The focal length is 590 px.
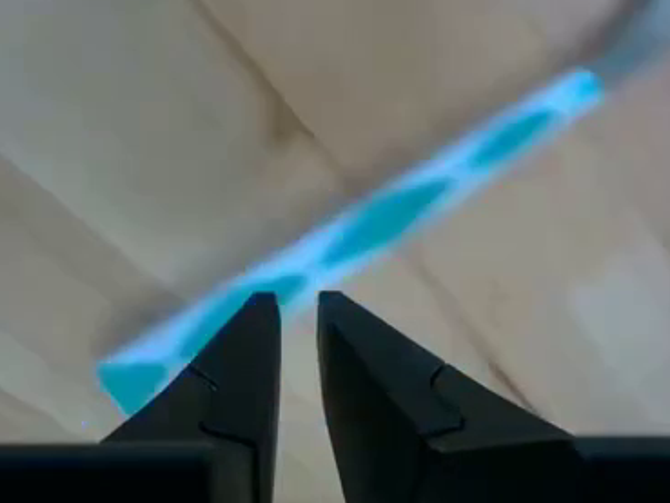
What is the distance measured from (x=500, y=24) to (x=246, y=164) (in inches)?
2.21

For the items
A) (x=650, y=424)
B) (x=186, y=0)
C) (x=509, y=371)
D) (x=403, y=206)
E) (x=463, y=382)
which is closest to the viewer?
(x=463, y=382)

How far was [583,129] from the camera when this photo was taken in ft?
0.440

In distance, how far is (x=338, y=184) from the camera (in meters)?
0.124

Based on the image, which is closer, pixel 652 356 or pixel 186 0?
pixel 186 0

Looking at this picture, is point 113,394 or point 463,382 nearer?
point 463,382

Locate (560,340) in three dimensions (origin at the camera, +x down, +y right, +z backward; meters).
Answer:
(0.023, 0.057, -0.163)

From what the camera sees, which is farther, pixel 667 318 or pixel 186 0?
pixel 667 318

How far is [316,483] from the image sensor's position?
6.48 inches

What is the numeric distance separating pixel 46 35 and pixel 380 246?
0.253 ft

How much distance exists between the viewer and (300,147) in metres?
0.118

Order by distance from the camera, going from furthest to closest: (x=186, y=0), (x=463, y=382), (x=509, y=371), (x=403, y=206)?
(x=509, y=371) > (x=403, y=206) > (x=186, y=0) > (x=463, y=382)

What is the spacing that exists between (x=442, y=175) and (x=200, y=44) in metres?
0.056

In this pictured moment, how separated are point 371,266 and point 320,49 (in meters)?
0.050

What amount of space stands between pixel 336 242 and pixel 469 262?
3.5cm

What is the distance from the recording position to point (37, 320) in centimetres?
11.9

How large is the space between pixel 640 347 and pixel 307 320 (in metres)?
0.094

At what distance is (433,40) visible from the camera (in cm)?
11.5

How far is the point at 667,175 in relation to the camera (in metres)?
0.146

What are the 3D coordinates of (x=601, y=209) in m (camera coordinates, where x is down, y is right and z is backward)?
(-0.010, 0.061, -0.146)

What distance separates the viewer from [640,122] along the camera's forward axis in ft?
0.450

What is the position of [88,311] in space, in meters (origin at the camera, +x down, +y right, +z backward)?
(0.013, -0.053, -0.122)

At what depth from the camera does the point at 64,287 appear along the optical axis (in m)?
0.118
